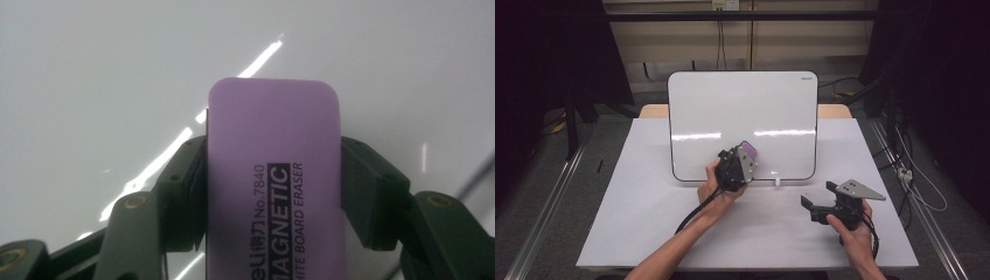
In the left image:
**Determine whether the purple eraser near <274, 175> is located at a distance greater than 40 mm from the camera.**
yes

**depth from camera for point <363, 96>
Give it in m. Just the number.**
0.128

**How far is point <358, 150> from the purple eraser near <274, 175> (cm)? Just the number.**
2.8

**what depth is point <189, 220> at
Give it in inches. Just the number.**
2.7

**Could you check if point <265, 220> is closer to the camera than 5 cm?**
no

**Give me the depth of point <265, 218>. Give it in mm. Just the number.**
82

